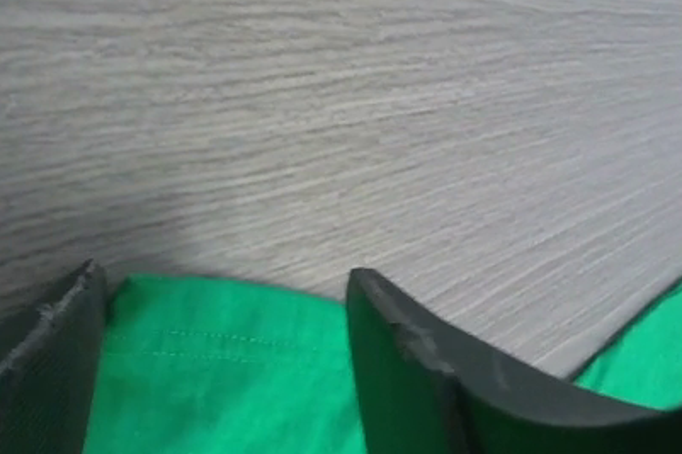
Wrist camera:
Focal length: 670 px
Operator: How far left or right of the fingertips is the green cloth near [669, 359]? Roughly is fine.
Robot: Right by 27 cm.
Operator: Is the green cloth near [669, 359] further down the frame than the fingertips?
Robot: Yes.
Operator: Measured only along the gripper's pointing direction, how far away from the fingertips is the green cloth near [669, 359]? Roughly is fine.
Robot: Around 10 cm.
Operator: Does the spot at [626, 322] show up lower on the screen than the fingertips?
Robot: Yes.
